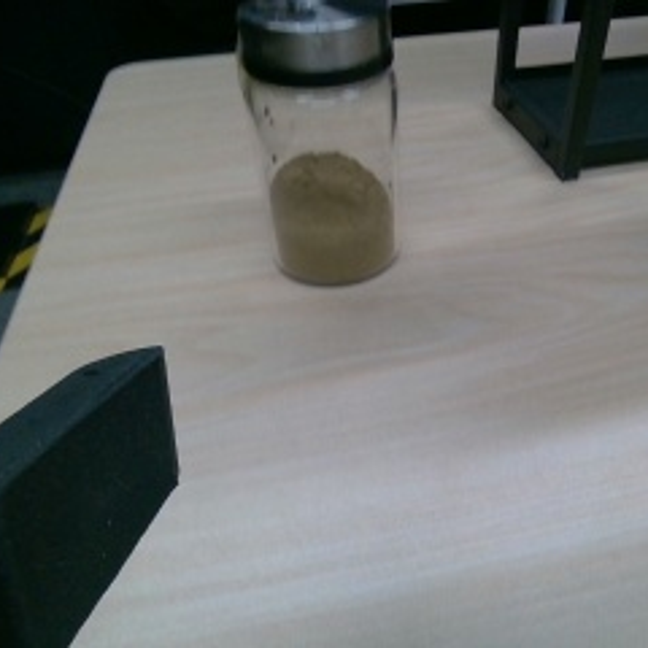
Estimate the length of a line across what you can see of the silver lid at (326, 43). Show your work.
Actual span ≈ 6.3 cm
Opposite edges: (238, 43), (390, 43)
Span in pixels = 390 − 238 = 152 px
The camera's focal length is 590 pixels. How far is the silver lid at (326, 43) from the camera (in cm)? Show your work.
Distance = focal length × actual span ÷ span in pixels = 590 × 6.3 ÷ 152 = 24.5 cm
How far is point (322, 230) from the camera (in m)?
0.272
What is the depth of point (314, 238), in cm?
27.4
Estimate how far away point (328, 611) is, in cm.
17.4
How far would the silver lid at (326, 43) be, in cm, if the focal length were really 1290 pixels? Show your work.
Distance = focal length × actual span ÷ span in pixels = 1290 × 6.3 ÷ 152 = 53.5 cm
